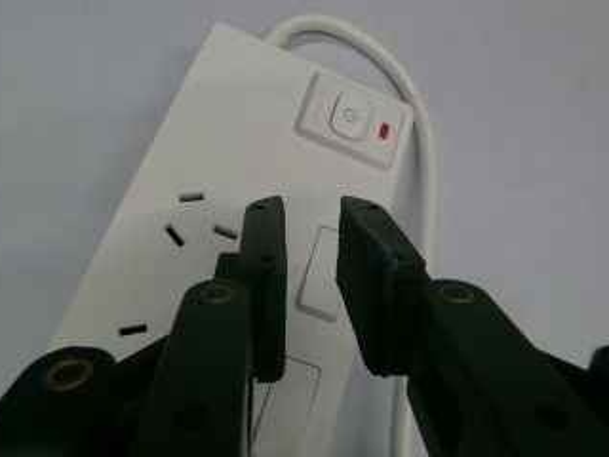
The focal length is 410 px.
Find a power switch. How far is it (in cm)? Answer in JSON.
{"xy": [353, 109], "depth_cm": 15.3}
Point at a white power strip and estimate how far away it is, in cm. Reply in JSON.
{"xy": [276, 128], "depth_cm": 14.7}
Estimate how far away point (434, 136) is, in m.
0.19
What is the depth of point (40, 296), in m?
0.14
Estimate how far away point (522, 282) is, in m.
0.18
